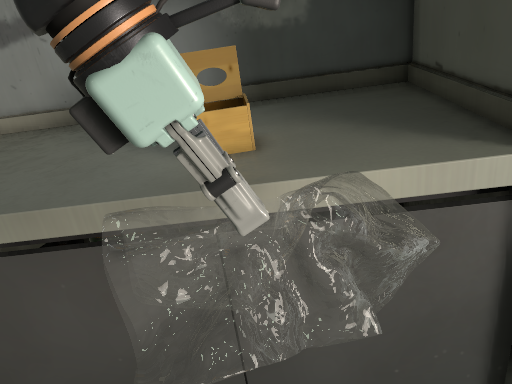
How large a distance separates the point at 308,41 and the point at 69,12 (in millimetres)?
974

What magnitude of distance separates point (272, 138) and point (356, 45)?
0.487 meters

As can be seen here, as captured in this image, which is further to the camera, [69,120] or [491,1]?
[69,120]

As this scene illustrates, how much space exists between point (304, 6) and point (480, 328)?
0.865m

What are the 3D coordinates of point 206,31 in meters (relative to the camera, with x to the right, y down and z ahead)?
(-0.135, -0.439, 1.083)

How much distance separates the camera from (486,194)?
2.487ft

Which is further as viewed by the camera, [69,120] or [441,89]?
[69,120]

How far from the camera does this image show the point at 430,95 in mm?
943

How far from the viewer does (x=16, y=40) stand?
1096 millimetres

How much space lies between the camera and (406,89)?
1.032 metres

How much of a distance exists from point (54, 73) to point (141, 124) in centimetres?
108.4

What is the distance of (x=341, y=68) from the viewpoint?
112.1cm

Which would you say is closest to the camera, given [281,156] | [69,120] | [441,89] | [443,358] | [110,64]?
[110,64]

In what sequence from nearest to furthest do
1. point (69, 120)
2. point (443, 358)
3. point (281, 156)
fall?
1. point (281, 156)
2. point (443, 358)
3. point (69, 120)

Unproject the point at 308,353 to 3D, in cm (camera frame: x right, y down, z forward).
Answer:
(10.3, 31.6, 77.4)

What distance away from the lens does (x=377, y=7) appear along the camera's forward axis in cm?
105.6

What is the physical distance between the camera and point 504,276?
2.279 feet

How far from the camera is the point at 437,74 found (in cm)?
92.4

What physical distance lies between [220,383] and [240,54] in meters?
0.832

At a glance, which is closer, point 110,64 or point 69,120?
point 110,64

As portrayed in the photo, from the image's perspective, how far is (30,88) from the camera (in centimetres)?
115.0

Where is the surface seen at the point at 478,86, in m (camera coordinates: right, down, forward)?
(0.432, -0.205, 0.769)

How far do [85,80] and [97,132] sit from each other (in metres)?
0.034
